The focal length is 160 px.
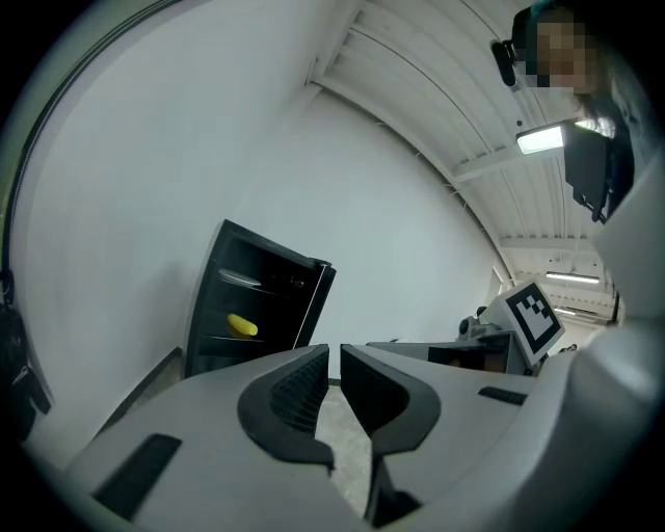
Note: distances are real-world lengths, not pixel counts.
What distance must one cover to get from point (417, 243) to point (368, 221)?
0.63 metres

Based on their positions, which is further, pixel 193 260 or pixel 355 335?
pixel 355 335

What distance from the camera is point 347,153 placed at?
1.23 metres

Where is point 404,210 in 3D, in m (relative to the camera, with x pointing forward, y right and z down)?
(1.456, 0.734, -0.579)

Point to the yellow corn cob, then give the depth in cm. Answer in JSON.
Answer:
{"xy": [242, 326], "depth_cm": 55.4}

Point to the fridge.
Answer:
(207, 311)

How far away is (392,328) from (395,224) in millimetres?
1044

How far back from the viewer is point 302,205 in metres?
1.14

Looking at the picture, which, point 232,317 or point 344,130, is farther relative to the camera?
point 344,130

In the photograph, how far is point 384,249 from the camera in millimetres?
1399

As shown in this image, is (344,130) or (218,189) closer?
(218,189)

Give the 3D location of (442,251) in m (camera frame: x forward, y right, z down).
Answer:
(1.681, 1.338, -0.189)

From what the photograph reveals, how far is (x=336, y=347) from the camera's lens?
1.31 meters

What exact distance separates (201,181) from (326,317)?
1.40 metres

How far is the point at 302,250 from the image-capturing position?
45.84 inches

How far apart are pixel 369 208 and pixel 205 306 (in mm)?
1340

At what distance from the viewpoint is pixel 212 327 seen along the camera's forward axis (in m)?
0.61

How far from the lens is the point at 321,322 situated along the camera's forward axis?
1.25 meters

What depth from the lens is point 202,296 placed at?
0.34 m
